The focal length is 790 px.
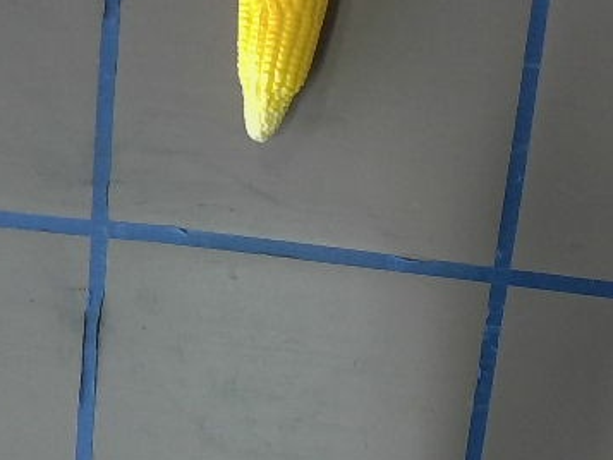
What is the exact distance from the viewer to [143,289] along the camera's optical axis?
490 millimetres

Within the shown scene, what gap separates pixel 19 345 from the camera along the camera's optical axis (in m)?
0.505

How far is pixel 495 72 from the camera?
45.0 cm

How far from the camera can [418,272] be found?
467 millimetres

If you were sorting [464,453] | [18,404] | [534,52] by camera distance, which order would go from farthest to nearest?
1. [18,404]
2. [464,453]
3. [534,52]

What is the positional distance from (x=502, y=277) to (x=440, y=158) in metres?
0.079

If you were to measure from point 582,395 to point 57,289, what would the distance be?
32.5 centimetres

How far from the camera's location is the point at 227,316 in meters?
0.485

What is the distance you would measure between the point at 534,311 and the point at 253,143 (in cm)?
19.4

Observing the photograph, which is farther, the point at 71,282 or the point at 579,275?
the point at 71,282

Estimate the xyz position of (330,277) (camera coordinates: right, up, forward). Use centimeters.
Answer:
(1.4, -2.8, 47.4)

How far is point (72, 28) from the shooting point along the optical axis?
480mm

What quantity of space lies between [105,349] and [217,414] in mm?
79

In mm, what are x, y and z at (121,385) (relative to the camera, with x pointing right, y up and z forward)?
(-114, -97, 499)

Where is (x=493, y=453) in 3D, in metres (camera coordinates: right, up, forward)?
(0.114, -0.137, 0.472)

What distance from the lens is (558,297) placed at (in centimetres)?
45.7

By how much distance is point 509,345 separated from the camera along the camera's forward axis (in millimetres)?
464

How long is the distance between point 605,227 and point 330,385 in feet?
0.618

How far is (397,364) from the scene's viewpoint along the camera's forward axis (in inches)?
18.66

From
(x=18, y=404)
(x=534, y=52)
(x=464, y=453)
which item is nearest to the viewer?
(x=534, y=52)

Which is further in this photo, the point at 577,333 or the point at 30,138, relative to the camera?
the point at 30,138

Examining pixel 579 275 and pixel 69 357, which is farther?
pixel 69 357
